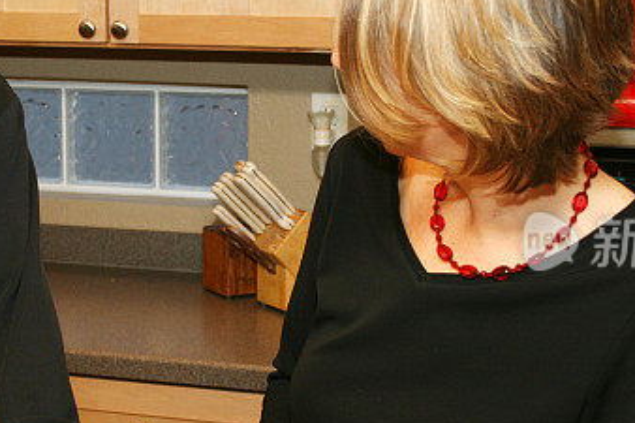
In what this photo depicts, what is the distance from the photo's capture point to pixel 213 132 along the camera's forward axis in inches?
121

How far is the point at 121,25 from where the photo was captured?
8.75 feet

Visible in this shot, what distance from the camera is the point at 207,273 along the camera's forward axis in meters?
2.90

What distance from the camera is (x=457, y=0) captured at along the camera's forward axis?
3.81 ft

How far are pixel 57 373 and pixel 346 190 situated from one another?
38 centimetres

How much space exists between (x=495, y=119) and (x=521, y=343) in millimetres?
214

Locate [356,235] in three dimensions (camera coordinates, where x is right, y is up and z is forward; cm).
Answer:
(4, -3, 142)

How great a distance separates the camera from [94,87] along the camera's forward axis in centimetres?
312

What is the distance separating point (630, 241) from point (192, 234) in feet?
6.27

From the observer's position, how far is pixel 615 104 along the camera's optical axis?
1258 millimetres

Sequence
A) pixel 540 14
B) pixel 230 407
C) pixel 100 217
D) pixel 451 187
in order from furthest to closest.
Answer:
1. pixel 100 217
2. pixel 230 407
3. pixel 451 187
4. pixel 540 14

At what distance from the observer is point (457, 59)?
1.17 m

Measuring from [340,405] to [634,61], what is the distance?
0.42m

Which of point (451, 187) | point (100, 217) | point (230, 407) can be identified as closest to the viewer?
point (451, 187)

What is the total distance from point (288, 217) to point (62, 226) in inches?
27.8

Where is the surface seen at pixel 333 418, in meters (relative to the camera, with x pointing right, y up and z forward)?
(0.02, -0.20, 1.34)

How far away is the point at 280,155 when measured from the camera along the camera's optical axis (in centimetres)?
299

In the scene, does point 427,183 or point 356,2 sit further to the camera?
point 427,183

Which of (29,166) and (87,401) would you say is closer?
(29,166)

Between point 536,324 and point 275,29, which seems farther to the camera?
point 275,29

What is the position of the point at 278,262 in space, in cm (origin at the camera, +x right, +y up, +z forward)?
(-8, -10, 268)

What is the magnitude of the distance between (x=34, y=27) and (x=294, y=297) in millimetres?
1403

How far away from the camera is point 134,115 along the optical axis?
313 centimetres
